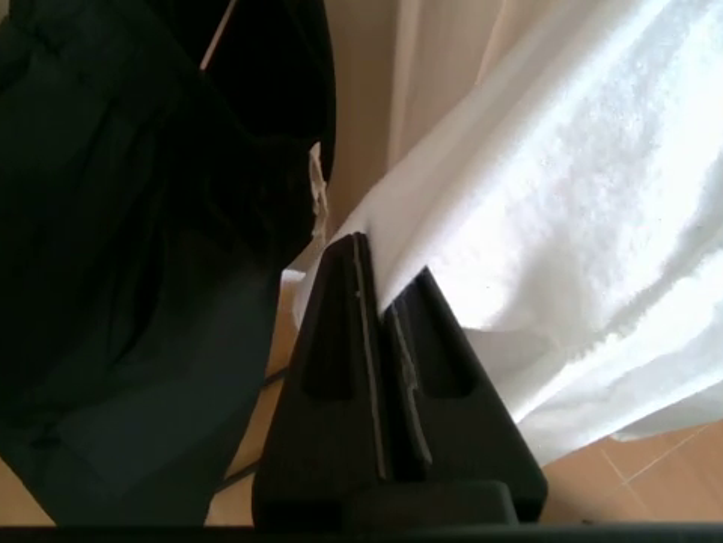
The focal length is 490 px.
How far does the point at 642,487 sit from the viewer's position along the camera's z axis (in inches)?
42.58

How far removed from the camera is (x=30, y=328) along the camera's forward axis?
0.662 feet

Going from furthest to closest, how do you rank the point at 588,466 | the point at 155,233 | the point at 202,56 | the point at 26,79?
the point at 588,466
the point at 202,56
the point at 155,233
the point at 26,79

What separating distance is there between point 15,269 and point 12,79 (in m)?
0.074

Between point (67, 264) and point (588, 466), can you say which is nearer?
point (67, 264)

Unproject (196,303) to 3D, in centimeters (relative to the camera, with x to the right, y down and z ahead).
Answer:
(-9.5, 1.9, 27.8)

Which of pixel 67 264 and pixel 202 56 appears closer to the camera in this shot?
pixel 67 264

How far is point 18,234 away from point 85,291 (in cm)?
3.8

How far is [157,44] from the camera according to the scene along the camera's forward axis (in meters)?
0.197

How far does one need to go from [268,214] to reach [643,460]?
112.4 centimetres

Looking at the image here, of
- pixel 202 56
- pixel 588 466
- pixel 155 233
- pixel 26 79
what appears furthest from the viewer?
pixel 588 466

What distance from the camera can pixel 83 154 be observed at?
0.639 ft

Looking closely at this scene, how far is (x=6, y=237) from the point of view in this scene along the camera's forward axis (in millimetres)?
185

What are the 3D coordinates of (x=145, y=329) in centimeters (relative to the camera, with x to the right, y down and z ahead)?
(-11.2, 3.0, 24.7)

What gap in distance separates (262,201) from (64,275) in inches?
5.55

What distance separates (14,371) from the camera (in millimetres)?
202

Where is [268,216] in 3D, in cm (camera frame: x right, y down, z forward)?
(-6.5, -3.9, 34.2)

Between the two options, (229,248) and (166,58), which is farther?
(229,248)

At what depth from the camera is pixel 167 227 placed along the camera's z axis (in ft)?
0.830

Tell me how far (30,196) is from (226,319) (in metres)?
0.142

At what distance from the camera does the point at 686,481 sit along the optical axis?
108.5cm

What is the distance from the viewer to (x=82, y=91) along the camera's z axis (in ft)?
0.612

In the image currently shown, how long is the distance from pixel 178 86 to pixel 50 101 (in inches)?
2.15
